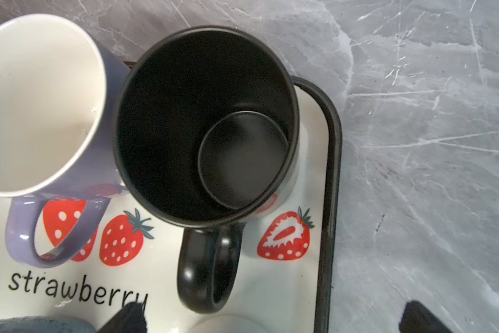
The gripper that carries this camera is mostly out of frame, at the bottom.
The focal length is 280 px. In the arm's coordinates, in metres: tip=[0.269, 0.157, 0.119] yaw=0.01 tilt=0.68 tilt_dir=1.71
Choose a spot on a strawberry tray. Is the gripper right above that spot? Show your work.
Strawberry tray: at (326, 191)
Going straight down, the gripper lands at: (290, 266)
Gap right in the image: about 0.025 m
Gap up in the image: about 0.048 m
Image right, in the arm's axes = (cos(yaw), sin(yaw)) = (cos(0.01), sin(0.01)) = (1.000, 0.010)
Image up, in the arm's axes = (-sin(yaw), cos(yaw)) = (-0.010, 1.000)
Move = gap right * image right + gap up * image up = 0.025 * (1.000, 0.010) + 0.048 * (-0.010, 1.000) = (0.025, 0.048) m
Target = tip + move = (0.269, 0.157) + (0.025, 0.048) = (0.294, 0.205) m
Distance to move = sqrt(0.025^2 + 0.048^2) = 0.054 m
Lined up (within 0.02 m)? 0.054 >= 0.02, so no
